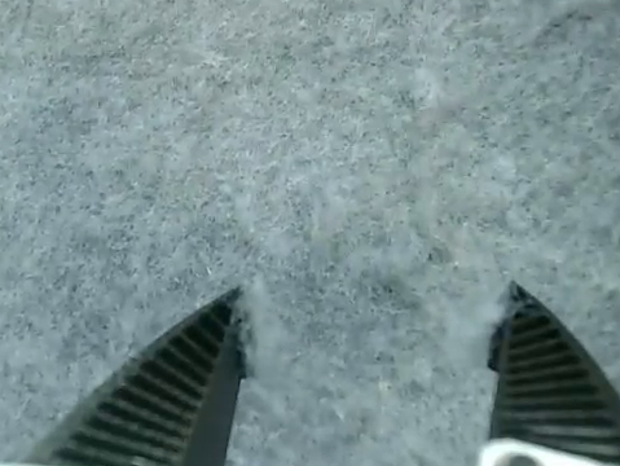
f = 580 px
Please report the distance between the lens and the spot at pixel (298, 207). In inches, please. From where the picture was taken, the spot at pixel (298, 207) is about 6.6 in away.
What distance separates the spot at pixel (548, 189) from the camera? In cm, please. The spot at pixel (548, 189) lies at roughly 15.4 cm from the camera.
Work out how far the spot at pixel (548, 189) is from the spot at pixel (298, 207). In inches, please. Going straight from the spot at pixel (548, 189) to the spot at pixel (298, 207) covers 2.6 in.
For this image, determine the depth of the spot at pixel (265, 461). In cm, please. Along the camera's viewing axis, the spot at pixel (265, 461) is 15.0 cm out.
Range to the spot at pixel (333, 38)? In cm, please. In this image, the depth of the spot at pixel (333, 38) is roughly 17.9 cm.
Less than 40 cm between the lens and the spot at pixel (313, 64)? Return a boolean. true
